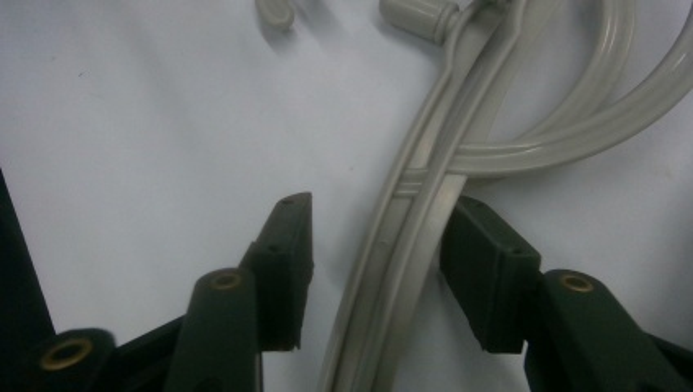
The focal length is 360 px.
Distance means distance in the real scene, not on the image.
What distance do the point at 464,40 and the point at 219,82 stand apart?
3.69 inches

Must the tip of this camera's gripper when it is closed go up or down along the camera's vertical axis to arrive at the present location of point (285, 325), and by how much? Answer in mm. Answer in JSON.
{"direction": "down", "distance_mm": 20}

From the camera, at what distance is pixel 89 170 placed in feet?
0.462

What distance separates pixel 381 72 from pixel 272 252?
0.088 m

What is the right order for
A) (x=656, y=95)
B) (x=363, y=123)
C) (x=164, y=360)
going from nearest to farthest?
(x=164, y=360) → (x=656, y=95) → (x=363, y=123)

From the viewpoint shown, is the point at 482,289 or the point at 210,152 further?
the point at 210,152

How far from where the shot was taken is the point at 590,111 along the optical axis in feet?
0.357

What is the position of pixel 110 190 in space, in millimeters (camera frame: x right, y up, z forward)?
(-91, 2, 137)

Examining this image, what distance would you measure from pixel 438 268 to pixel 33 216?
155mm

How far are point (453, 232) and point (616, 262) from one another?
59mm

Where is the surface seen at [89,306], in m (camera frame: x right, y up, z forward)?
(-0.092, -0.040, 0.126)

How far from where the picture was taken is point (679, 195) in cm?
10.7

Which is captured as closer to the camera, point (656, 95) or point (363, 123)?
point (656, 95)

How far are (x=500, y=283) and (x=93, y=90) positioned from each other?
171 mm

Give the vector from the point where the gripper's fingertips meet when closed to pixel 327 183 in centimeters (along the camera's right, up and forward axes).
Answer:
(-1.5, 1.1, 1.2)

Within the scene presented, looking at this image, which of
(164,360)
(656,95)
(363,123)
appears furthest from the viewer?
(363,123)

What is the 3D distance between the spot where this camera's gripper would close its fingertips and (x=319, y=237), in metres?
0.021

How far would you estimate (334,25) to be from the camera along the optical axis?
0.461 ft

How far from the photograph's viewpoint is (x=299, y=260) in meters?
0.080

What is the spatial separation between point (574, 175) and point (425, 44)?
6.9 centimetres

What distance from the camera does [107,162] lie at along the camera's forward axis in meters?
0.140

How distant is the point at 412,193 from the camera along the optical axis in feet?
0.358

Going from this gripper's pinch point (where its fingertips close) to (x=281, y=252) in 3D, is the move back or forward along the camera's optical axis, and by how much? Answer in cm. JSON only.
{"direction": "back", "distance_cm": 4.1}

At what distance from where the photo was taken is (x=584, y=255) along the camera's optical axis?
0.107 metres

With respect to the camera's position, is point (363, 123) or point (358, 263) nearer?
point (358, 263)

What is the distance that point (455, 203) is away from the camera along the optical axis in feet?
0.278

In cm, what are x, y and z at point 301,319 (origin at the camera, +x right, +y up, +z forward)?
(-1.0, -2.8, 8.0)
